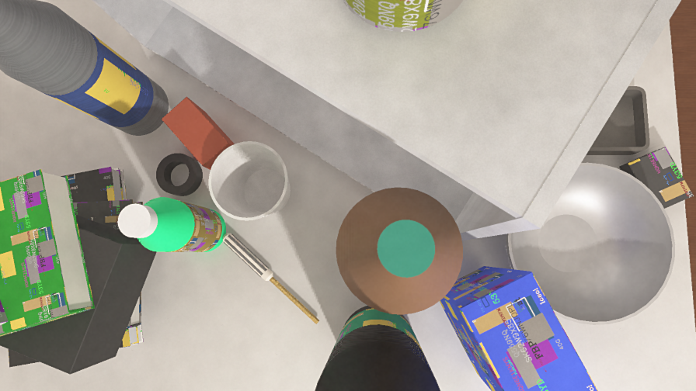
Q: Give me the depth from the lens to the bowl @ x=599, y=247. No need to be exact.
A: 52cm
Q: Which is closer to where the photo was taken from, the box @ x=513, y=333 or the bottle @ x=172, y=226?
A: the box
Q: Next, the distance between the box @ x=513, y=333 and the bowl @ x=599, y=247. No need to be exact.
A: 23cm
